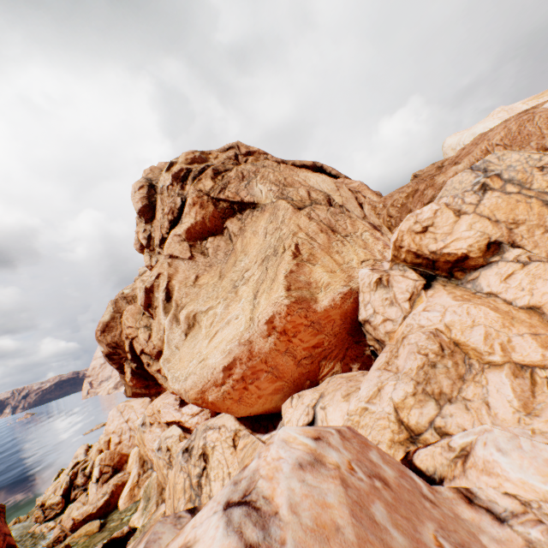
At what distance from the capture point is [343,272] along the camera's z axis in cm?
1678

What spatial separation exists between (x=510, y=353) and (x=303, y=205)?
15755 millimetres

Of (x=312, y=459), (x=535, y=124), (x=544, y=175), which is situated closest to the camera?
(x=312, y=459)

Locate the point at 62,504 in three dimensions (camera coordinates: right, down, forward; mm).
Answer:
(-28092, 30714, 36469)

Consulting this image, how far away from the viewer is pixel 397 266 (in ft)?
49.1

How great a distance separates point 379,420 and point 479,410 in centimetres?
282

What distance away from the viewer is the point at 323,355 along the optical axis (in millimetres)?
15320

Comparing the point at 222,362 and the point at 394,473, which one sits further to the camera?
the point at 222,362

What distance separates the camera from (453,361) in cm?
923

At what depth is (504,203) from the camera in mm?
12594

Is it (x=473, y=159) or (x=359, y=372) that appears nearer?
(x=359, y=372)

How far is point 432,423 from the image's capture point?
789 cm

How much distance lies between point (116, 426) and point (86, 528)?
14.6 m

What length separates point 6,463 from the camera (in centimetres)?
7100

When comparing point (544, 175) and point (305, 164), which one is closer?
point (544, 175)

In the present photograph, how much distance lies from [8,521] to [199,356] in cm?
5473

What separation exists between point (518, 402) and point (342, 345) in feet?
29.4

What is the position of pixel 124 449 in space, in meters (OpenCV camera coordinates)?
(-23.23, 27.22, 42.59)

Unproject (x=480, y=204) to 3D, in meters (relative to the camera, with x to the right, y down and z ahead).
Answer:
(9.82, -3.31, 13.01)

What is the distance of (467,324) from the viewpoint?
981cm

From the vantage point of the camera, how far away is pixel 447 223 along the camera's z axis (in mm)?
13680

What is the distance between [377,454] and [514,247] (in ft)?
36.5

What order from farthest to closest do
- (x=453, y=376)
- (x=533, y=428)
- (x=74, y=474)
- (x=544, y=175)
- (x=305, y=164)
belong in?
(x=74, y=474), (x=305, y=164), (x=544, y=175), (x=453, y=376), (x=533, y=428)
